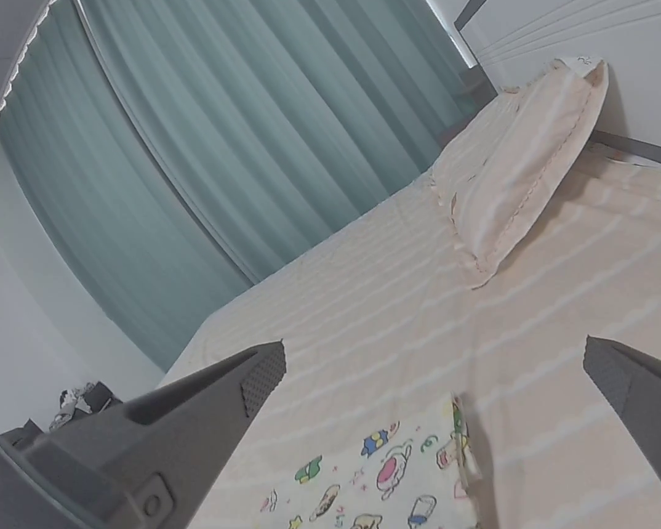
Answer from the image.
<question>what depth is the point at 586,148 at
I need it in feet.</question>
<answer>1.6</answer>
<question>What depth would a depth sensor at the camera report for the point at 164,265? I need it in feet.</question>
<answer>7.3</answer>
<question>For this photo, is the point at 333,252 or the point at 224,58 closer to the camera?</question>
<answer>point at 333,252</answer>
